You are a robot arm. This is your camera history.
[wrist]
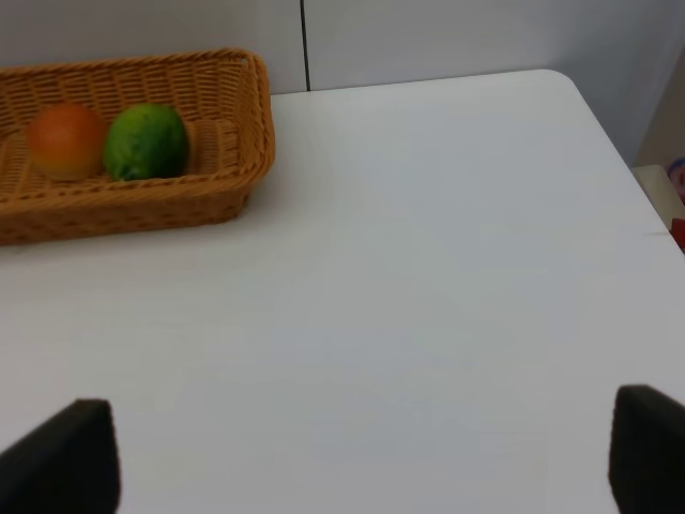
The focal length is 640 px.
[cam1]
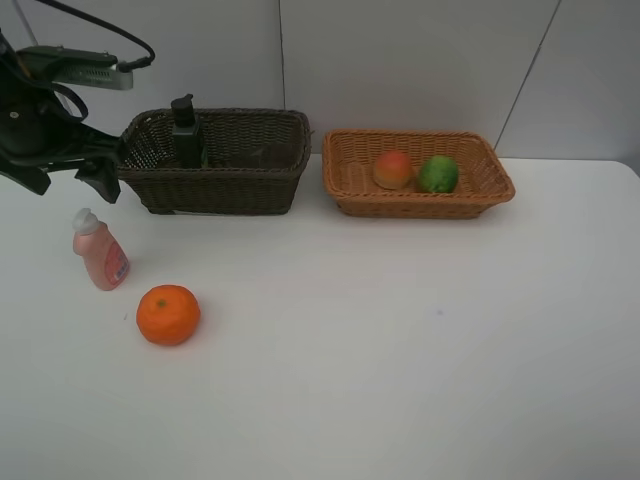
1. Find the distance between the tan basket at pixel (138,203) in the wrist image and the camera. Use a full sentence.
From the lens, the tan basket at pixel (138,203) in the wrist image is about 0.466 m away.
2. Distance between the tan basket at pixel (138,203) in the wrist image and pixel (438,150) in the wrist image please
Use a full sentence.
The tan basket at pixel (138,203) in the wrist image and pixel (438,150) in the wrist image sit about 0.266 m from each other.
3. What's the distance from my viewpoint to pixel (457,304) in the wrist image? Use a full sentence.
In camera coordinates, pixel (457,304) in the wrist image has a depth of 0.455 m.
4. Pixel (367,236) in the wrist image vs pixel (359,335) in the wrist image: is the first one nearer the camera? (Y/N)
N
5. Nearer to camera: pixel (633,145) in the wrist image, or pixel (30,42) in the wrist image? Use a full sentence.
Weighing pixel (633,145) in the wrist image against pixel (30,42) in the wrist image for camera distance, the nearer is pixel (30,42) in the wrist image.
